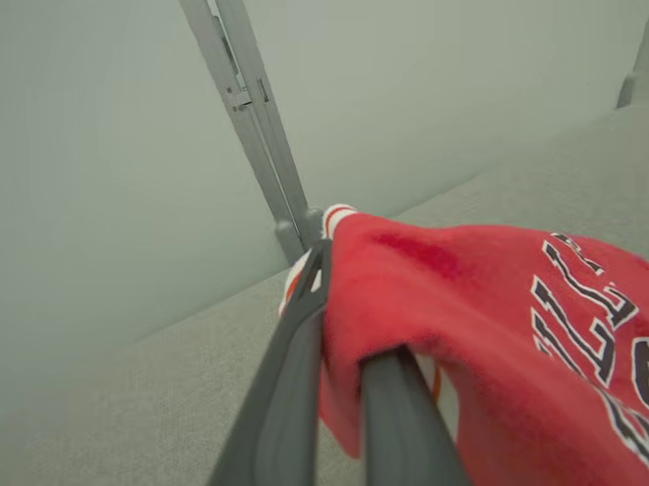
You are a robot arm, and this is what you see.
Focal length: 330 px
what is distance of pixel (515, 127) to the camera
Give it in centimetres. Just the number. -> 73.6
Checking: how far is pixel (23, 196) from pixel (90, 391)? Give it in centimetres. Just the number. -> 32.6
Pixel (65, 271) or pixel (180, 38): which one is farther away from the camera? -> pixel (65, 271)
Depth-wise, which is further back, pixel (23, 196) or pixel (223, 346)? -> pixel (23, 196)
